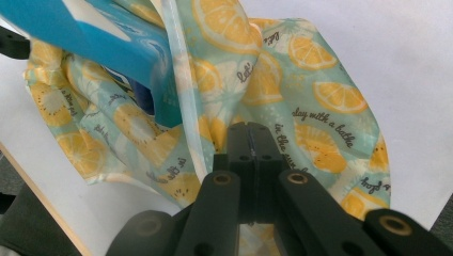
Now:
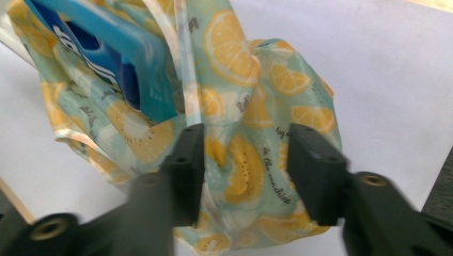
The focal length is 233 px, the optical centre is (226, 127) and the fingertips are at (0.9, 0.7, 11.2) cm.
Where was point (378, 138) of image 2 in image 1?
[398, 138]
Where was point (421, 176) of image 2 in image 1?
[441, 180]
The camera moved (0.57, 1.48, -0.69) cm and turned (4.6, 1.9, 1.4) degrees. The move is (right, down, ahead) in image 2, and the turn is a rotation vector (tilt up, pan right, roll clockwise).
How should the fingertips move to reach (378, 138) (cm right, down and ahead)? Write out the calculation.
Same point in image 1: (398, 138)
Lens distortion: small
Without the rotation = (398, 138) rotated by (-4.6, -1.9, -1.4) degrees = (388, 152)
Shift in y = 152 - 138 = 14 px
Pixels from centre = 152 - 127 = 25 px
Depth = (focal length × move down - pixels from centre × move ahead) / shift = (233 × 1.48 - 25 × (-0.69)) / 14 = (344.84 - (-17.25)) / 14 = 362.09 / 14 = 25.9 cm
Right of the camera ≈ 17.1 cm
Down from the camera ≈ 1.2 cm
From the fingertips = (right, down, depth) - fingertips = (17.1, 1.2, 25.9) - (0.9, 0.7, 11.2) = (16.2, 0.5, 14.7) cm
Is that point where the fingertips would close? no
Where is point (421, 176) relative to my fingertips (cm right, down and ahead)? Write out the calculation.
Same point in image 1: (441, 180)
Lens distortion: small
Without the rotation = (441, 180) rotated by (-4.6, -1.9, -1.4) degrees = (433, 193)
Shift in y = 193 - 176 = 17 px
Pixels from centre = 193 - 127 = 66 px
Depth = (focal length × move down - pixels from centre × move ahead) / shift = (233 × 1.48 - 66 × (-0.69)) / 17 = (344.84 - (-45.54)) / 17 = 390.38 / 17 = 23.0 cm
Right of the camera ≈ 19.5 cm
Down from the camera ≈ 4.9 cm
From the fingertips = (right, down, depth) - fingertips = (19.5, 4.9, 23.0) - (0.9, 0.7, 11.2) = (18.6, 4.2, 11.8) cm
Is that point where the fingertips would close? no
